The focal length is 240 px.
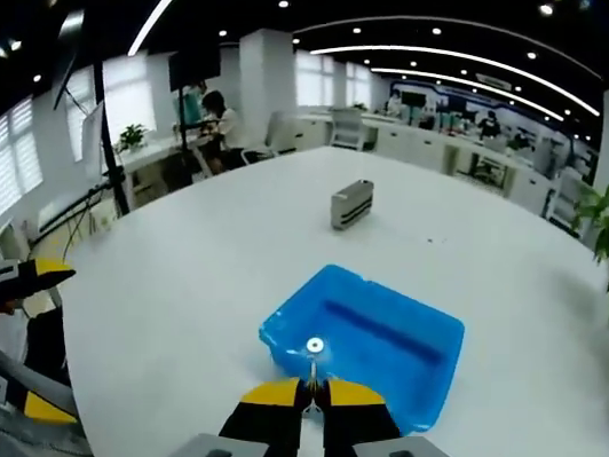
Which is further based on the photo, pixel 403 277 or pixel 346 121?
pixel 346 121

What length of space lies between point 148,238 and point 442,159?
2.564 m

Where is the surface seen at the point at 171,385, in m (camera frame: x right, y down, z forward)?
(-0.142, 0.157, 0.185)

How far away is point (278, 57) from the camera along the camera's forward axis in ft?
11.804

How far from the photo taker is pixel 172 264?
36.5 cm

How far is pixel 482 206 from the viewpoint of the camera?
1.909 ft

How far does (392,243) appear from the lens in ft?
1.336

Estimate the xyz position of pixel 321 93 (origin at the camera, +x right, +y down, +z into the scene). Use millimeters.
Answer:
(367, -3246, 5134)

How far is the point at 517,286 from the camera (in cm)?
29.4

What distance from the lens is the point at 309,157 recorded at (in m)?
0.940

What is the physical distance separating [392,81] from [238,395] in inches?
276.11

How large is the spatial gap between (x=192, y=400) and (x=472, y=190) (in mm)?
932

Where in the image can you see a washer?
(314, 345)

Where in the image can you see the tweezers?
(310, 375)

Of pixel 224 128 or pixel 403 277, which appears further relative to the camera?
pixel 224 128

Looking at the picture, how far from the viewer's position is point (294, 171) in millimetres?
779

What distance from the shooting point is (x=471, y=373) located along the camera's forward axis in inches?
7.25

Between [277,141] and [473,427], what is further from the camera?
[277,141]

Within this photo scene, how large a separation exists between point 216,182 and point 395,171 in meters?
0.603

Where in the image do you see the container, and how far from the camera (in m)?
[400,353], 0.220 m
